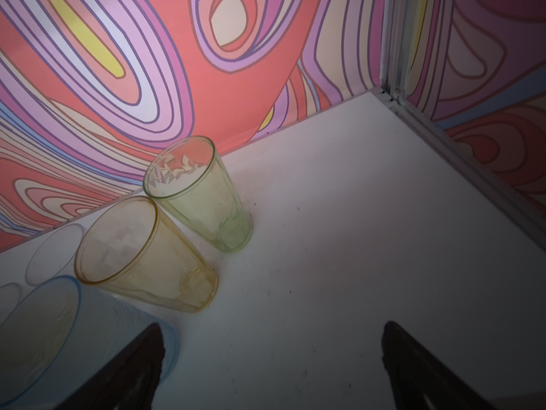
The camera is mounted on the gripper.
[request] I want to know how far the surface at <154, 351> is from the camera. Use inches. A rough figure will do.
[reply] 3 inches
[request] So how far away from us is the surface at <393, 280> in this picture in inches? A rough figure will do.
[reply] 10 inches
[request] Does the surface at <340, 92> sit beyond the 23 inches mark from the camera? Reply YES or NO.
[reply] NO
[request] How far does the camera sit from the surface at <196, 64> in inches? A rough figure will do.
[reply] 15 inches
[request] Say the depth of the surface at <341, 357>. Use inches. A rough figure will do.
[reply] 9 inches
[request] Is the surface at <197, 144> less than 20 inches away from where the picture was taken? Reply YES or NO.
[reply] YES
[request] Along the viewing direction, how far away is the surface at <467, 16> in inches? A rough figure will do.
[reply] 11 inches
